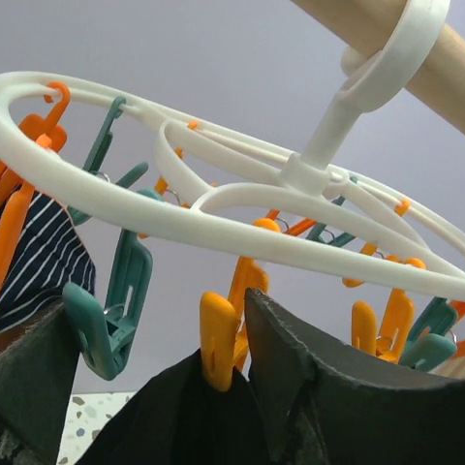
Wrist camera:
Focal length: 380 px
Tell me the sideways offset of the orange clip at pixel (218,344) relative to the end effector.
2.0 centimeters to the right

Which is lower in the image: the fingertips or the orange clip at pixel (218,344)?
the orange clip at pixel (218,344)

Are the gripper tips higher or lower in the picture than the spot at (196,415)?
higher

